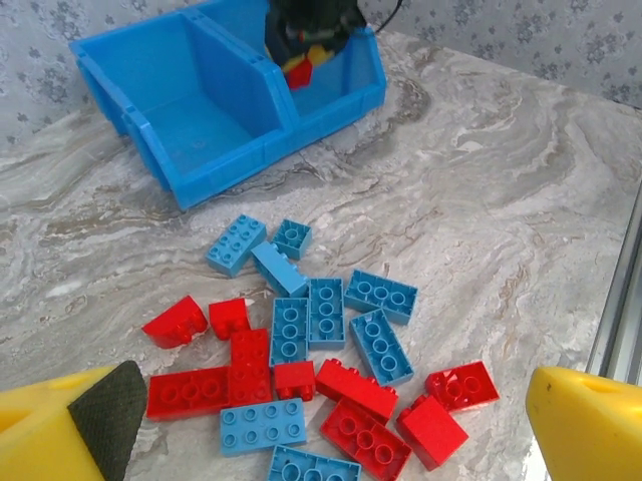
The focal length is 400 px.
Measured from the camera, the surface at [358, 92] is 50.0 cm away.
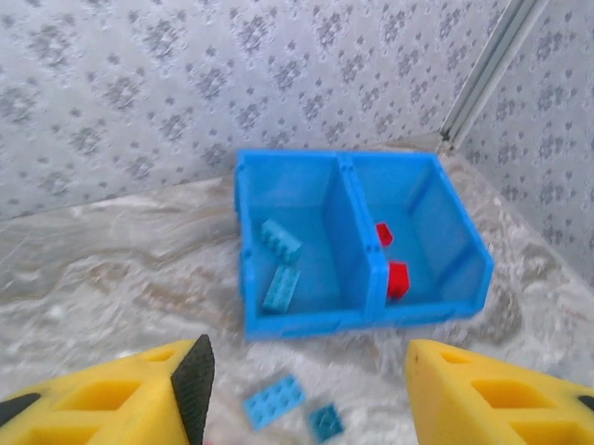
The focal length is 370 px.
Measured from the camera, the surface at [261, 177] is 53.5 cm away.
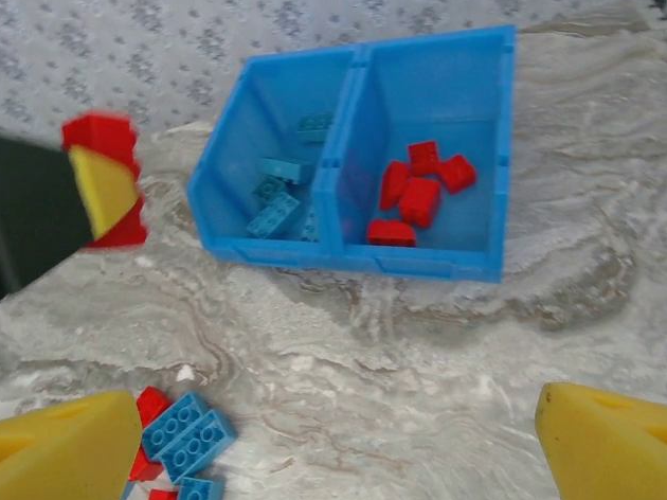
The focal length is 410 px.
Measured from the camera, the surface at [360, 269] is 40.6 cm away.
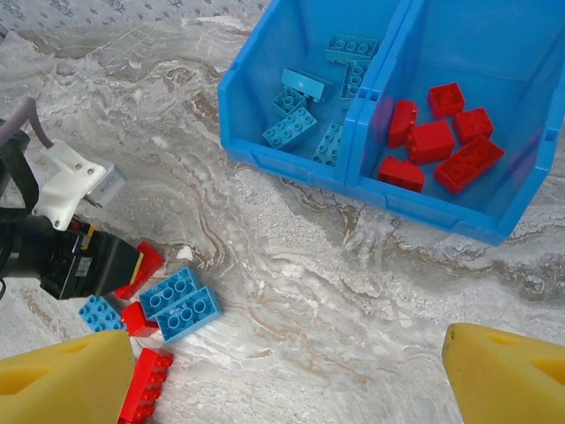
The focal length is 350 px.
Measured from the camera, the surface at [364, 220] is 38.6 cm away.
